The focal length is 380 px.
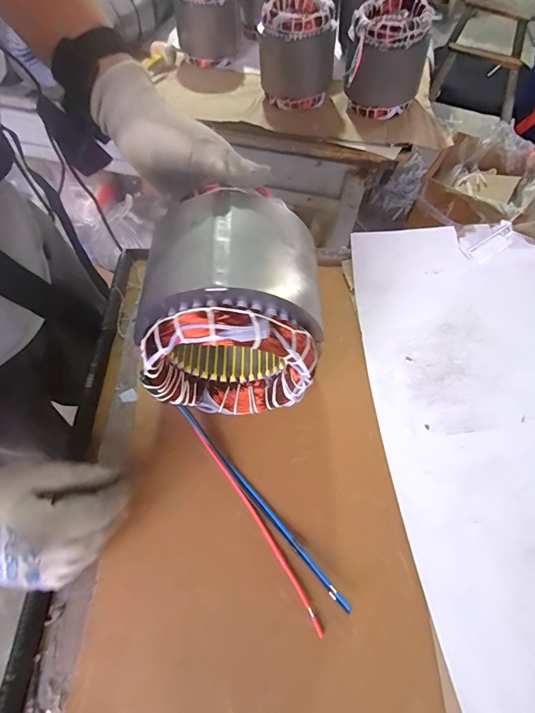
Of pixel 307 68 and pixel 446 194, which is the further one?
pixel 446 194

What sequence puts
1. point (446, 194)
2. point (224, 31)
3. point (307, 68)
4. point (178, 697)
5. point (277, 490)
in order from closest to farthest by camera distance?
point (178, 697) → point (277, 490) → point (307, 68) → point (224, 31) → point (446, 194)

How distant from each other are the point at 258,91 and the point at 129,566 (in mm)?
1066

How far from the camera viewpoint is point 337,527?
1.058ft

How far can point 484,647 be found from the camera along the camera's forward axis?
0.277 meters

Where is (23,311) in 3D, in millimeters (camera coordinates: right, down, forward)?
(-212, -39, 331)

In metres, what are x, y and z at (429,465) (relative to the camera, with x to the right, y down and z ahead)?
(0.148, 0.100, 0.350)

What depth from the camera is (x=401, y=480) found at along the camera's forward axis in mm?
348

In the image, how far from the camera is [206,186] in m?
0.326

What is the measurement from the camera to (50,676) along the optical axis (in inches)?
10.44

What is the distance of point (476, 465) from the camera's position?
0.343 m

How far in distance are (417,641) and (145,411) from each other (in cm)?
29.4

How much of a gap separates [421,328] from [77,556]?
38.3 cm

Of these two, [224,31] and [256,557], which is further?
[224,31]

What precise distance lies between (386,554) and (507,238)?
0.376 m

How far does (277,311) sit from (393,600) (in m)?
0.241

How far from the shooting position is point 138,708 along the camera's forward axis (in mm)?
258

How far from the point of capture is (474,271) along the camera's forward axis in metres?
0.446

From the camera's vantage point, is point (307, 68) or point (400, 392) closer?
point (400, 392)

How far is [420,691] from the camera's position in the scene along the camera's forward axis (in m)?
0.269

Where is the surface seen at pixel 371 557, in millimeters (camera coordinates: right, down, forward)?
(85, 164, 312)

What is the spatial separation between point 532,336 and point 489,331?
0.040 metres

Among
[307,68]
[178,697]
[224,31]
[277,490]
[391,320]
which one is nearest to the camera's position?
[178,697]
